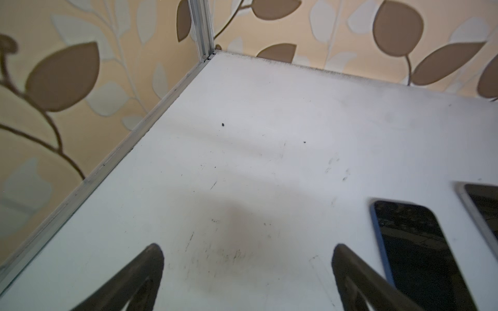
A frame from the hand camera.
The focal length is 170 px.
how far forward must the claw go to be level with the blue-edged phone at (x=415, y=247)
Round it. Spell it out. Six centimetres.
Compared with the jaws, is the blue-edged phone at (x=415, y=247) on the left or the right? Right.
